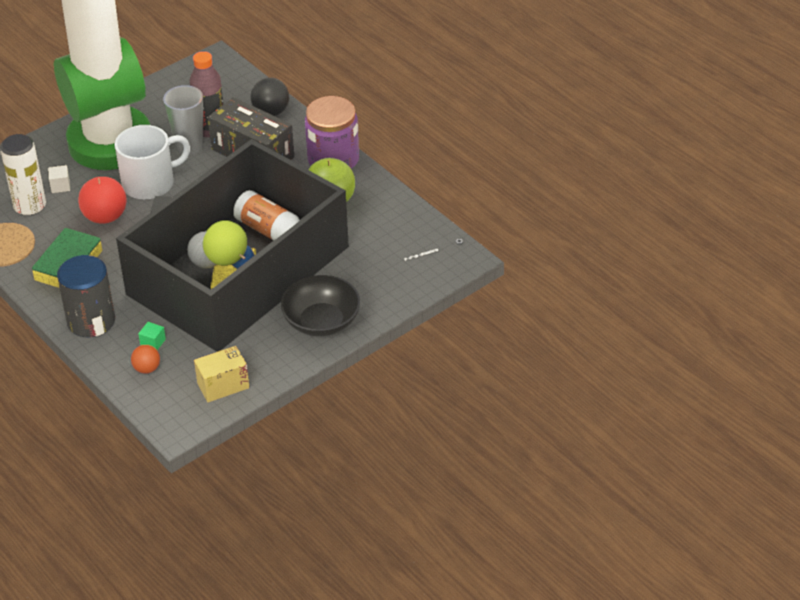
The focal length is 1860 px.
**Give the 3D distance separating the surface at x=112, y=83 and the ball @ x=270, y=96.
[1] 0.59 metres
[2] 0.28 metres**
[2] 0.28 metres

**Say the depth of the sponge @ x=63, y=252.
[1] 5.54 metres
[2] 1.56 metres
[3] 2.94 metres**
[3] 2.94 metres

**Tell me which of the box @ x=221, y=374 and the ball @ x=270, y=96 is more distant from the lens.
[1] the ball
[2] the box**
[1] the ball

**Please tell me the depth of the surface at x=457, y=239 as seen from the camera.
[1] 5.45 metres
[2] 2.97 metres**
[2] 2.97 metres

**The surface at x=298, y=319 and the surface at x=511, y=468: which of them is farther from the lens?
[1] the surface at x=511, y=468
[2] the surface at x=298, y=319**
[1] the surface at x=511, y=468

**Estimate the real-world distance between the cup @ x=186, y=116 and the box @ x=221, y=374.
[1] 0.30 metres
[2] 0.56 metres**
[2] 0.56 metres

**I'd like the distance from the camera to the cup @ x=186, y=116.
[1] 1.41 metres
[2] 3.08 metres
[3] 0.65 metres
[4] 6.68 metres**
[2] 3.08 metres

